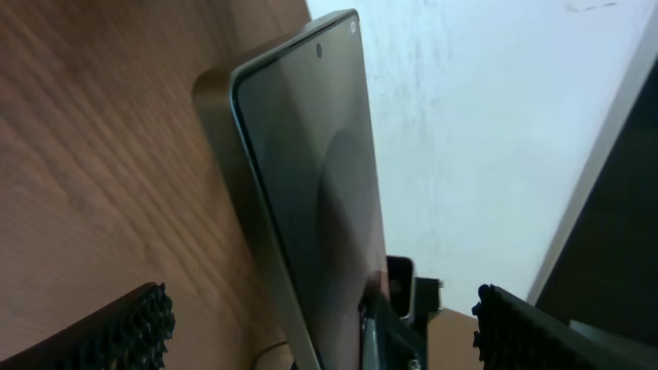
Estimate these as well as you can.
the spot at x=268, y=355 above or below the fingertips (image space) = below
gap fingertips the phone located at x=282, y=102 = 59 mm
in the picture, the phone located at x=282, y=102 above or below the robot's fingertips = above
